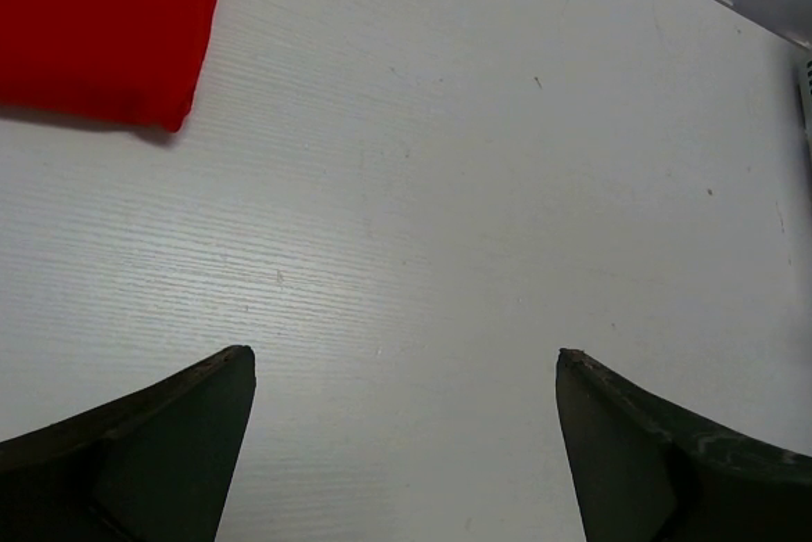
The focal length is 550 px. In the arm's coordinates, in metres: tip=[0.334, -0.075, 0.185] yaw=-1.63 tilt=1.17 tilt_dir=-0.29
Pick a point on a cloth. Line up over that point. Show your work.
Cloth: at (92, 38)
Where the gripper would land: (265, 391)
Gap right in the image ≈ -0.102 m
Gap up in the image ≈ 0.164 m
Image right, in the arm's axes = (cos(yaw), sin(yaw)) = (cos(-1.63), sin(-1.63)) = (-0.059, -0.998)
Image up, in the arm's axes = (-sin(yaw), cos(yaw)) = (0.998, -0.059)
Move = gap right · image right + gap up · image up = -0.102 · (-0.059, -0.998) + 0.164 · (0.998, -0.059) = (0.170, 0.092) m
Goal = tip + move = (0.334, -0.075) + (0.170, 0.092) = (0.504, 0.017) m
Distance to move = √(0.170² + 0.092²) = 0.193 m
Lined up before moving (within 0.02 m)? 0.193 ≥ 0.02, so no
